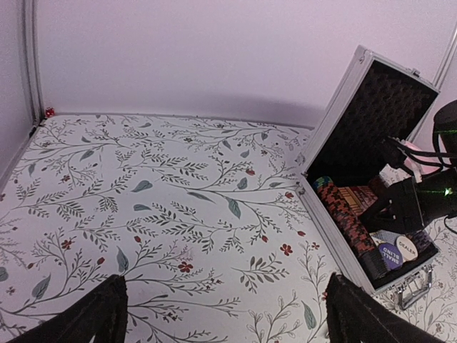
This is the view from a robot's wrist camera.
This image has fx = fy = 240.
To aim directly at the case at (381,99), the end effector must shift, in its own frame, up.
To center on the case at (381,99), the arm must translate right.
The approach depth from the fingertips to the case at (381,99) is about 25 centimetres.
